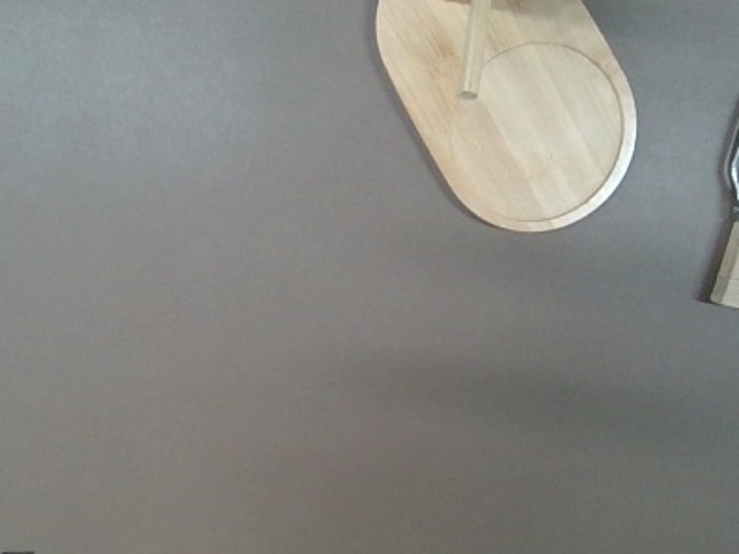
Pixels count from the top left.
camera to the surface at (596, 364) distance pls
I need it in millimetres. 565mm
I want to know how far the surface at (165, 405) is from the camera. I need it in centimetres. 55cm
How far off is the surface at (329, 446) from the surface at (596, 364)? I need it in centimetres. 21cm
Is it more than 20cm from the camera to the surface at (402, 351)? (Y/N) Y
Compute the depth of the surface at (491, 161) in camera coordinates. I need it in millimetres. 527mm
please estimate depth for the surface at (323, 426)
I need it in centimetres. 56cm
